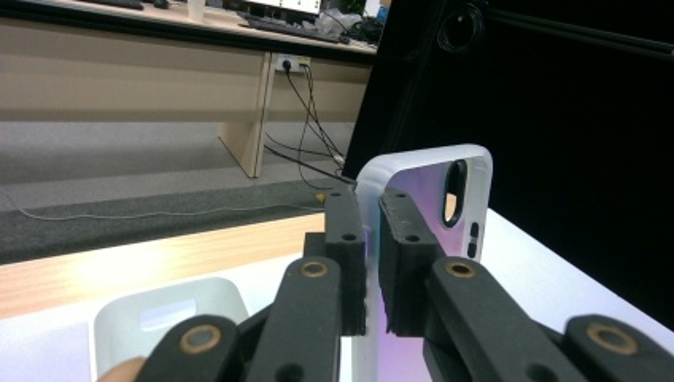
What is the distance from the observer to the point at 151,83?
1.393 meters

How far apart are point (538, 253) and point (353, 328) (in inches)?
23.85

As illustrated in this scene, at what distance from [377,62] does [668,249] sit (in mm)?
1090

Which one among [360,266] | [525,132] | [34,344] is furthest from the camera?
[525,132]

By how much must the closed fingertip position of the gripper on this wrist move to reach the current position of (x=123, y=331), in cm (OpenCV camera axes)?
(-16.5, 9.5, 13.6)

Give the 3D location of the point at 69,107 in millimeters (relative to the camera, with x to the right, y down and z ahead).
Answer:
(-1012, -318, 1295)

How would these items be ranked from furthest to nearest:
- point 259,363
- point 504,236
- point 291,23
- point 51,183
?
point 291,23
point 51,183
point 504,236
point 259,363

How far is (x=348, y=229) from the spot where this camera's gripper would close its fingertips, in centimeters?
2.8

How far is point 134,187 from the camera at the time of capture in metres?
1.592

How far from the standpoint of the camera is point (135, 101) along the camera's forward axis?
4.593 ft

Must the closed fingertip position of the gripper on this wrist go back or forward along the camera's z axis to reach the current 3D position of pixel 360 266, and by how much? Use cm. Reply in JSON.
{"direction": "back", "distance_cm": 3.1}

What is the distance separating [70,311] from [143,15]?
105.6 centimetres

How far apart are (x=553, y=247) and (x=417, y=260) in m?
1.274

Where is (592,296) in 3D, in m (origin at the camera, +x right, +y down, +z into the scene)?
(0.384, 0.158, 0.513)

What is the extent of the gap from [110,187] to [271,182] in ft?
2.454

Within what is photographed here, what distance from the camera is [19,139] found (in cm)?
170.3

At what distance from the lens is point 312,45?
129.4cm

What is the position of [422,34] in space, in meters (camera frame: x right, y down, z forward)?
(0.338, -0.620, 1.356)

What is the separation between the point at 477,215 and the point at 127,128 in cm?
231.1

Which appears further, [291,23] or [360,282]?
[291,23]

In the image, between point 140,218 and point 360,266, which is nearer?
point 360,266

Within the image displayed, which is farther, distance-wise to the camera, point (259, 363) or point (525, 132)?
point (525, 132)

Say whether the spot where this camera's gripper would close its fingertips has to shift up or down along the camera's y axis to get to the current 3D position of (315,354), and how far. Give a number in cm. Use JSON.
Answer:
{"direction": "down", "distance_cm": 1.7}

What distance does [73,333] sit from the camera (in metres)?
0.304

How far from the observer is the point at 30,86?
3.951 feet

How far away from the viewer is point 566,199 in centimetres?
108.0

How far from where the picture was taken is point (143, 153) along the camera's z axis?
185.2 centimetres
